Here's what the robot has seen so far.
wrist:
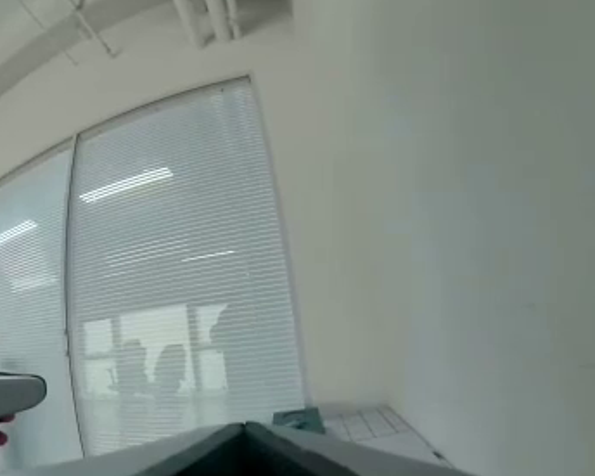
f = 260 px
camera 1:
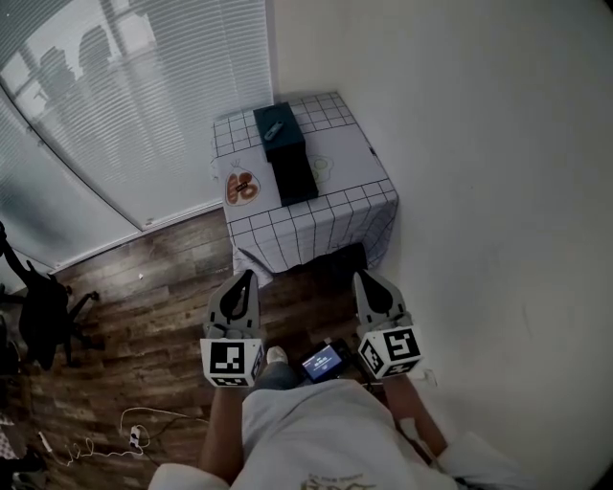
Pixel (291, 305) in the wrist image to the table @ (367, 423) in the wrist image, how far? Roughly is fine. About 47 centimetres.
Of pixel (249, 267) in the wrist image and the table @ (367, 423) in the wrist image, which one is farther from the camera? Pixel (249, 267) in the wrist image.
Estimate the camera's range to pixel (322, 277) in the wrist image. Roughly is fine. About 94 centimetres.
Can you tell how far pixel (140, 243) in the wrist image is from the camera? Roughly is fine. About 98 centimetres.
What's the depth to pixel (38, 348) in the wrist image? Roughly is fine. About 80 centimetres.
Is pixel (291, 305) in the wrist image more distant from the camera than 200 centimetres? No.
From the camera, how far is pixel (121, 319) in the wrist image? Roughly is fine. About 88 centimetres.
